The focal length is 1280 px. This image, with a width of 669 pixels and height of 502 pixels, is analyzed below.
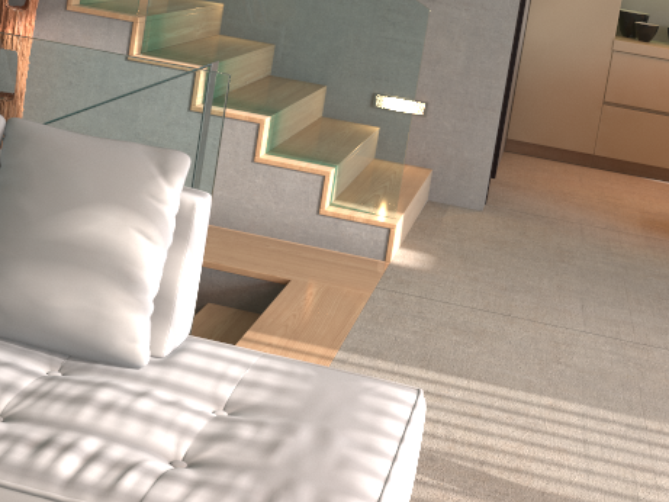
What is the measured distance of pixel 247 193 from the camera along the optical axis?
5.72 metres

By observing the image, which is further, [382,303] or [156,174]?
[382,303]

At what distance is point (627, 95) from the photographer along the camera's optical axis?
28.5ft

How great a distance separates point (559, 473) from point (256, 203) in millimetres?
2316

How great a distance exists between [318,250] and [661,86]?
153 inches

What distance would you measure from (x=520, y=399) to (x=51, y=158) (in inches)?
77.5

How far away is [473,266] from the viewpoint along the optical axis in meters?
5.84

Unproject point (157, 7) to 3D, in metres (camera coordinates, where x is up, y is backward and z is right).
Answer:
(1.09, -5.70, -0.80)

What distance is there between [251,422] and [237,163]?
3.04m

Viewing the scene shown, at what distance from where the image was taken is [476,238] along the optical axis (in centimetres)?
636

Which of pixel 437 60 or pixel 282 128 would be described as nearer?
pixel 282 128

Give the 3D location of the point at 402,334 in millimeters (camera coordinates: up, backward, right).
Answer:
(-294, -4762, 246)

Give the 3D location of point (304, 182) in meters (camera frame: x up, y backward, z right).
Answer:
(0.30, -5.66, -0.13)

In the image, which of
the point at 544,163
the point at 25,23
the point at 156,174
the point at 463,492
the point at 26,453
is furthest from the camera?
the point at 544,163

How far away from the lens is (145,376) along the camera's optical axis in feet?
9.61

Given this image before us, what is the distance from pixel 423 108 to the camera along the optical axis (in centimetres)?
690

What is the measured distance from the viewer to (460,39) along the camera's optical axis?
6789 millimetres

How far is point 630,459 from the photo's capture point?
3.99 metres

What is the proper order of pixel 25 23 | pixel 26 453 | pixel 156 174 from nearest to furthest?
pixel 26 453 → pixel 156 174 → pixel 25 23

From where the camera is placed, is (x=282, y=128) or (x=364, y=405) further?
(x=282, y=128)

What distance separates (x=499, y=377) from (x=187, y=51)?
7.14ft

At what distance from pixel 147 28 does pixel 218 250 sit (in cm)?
110

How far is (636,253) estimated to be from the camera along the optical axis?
260 inches
